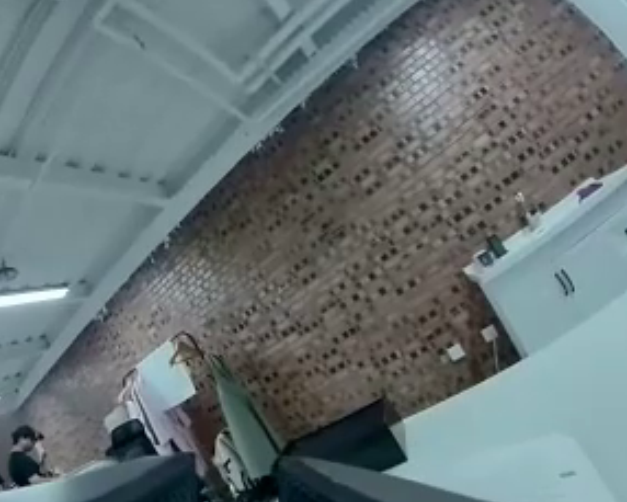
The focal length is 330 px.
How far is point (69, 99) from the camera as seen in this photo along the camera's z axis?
1.586 meters

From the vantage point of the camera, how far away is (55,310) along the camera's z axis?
10.890 feet

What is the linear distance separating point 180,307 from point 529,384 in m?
2.797

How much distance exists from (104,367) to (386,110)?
3811 mm

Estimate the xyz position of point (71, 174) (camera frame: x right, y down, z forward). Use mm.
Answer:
(-1680, -606, 1946)

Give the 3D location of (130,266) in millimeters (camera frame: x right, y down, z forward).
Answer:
(-1821, 121, 2975)

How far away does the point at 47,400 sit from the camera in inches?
144.99

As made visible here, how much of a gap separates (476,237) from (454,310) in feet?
1.538

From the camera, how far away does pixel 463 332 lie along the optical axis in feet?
6.814

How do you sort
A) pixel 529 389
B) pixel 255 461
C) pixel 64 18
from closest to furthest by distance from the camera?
pixel 529 389
pixel 64 18
pixel 255 461

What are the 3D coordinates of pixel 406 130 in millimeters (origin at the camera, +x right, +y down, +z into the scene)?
(631, -801, 2218)

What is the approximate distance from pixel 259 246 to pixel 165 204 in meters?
1.044

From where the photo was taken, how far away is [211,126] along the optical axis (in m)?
2.684

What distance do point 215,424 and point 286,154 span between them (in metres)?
2.398

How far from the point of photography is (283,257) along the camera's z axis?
8.132 feet

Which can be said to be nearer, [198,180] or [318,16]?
[318,16]

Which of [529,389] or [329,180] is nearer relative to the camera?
[529,389]

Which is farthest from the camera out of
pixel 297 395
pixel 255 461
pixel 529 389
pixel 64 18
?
pixel 297 395

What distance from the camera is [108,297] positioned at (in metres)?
3.106

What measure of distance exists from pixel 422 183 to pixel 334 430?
6.174 feet

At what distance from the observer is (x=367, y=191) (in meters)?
2.293

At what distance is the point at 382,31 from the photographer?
2.269m
